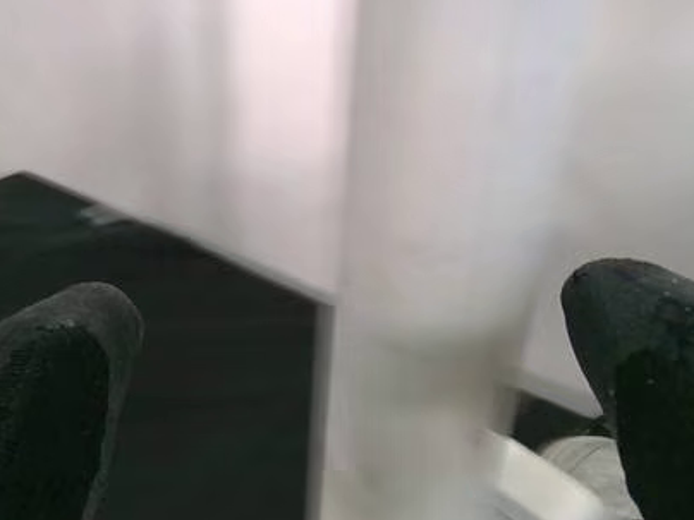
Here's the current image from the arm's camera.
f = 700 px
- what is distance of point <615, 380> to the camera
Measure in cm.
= 8.7
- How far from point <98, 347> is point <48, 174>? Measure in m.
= 0.701
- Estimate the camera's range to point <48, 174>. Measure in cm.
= 71.4
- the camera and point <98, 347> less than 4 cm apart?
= no
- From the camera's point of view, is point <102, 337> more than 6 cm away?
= yes
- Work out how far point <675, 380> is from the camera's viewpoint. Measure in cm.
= 7.6
